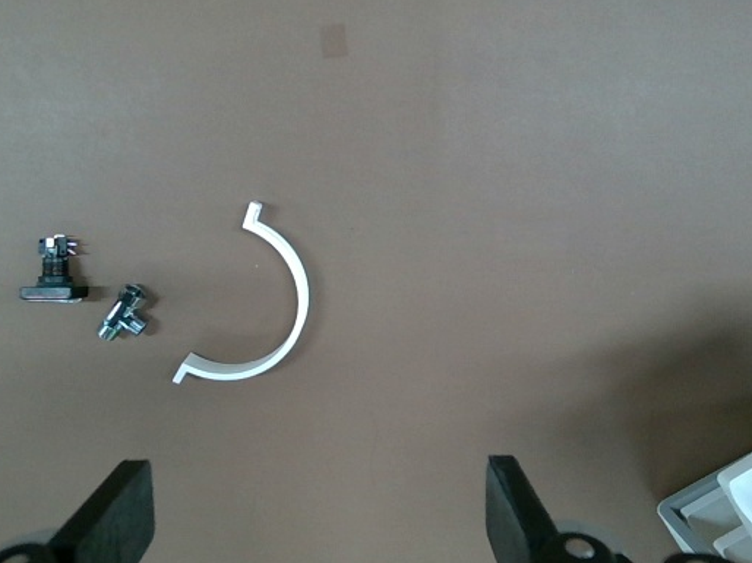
What is the lateral distance, with direction, from the gripper tips to the white clip (cm)? No need to be exact. Don't use digits.
Answer:
Left by fifteen centimetres.
Along the tool's pointing axis, how far past the tip is the white clip (cm)? No need to be exact. Don't use digits.
Answer:
Thirty-nine centimetres.
